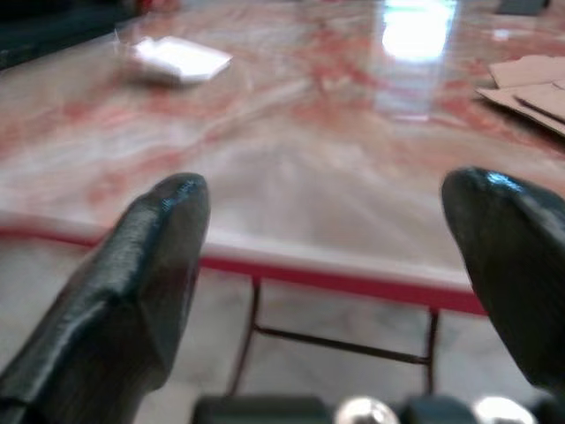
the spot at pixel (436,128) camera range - 27.5 cm
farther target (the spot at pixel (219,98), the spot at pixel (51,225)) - The spot at pixel (219,98)
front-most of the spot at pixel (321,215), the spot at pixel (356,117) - The spot at pixel (321,215)
